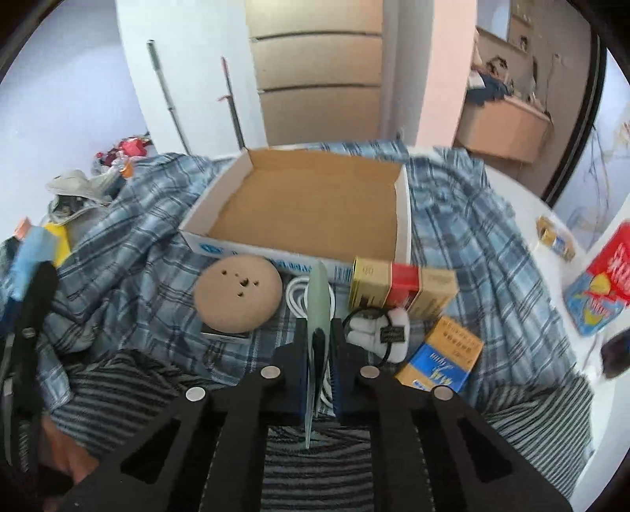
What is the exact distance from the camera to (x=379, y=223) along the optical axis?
11.28 inches

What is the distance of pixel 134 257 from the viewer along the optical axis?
0.799 feet

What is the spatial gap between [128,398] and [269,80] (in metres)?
1.07

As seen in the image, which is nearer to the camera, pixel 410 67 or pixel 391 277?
pixel 391 277

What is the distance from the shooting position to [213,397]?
0.218 ft

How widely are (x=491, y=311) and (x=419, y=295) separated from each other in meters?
0.10

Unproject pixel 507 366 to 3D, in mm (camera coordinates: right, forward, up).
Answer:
(198, 171, -105)

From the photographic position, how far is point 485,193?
0.896ft

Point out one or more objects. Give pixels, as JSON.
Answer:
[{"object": "cardboard box", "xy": [401, 220]}, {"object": "green sponge", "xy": [318, 307]}]

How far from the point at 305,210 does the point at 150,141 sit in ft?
11.09

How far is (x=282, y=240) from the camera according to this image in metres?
0.28

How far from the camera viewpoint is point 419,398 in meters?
0.07

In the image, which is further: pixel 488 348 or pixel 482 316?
pixel 482 316

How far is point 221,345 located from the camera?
0.21 m

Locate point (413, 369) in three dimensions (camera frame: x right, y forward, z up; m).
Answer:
(0.080, 0.170, -0.086)

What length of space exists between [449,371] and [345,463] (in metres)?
0.11

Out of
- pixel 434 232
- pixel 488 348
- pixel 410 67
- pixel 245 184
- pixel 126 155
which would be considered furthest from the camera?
pixel 126 155

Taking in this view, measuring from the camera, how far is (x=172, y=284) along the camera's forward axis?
24.5 cm
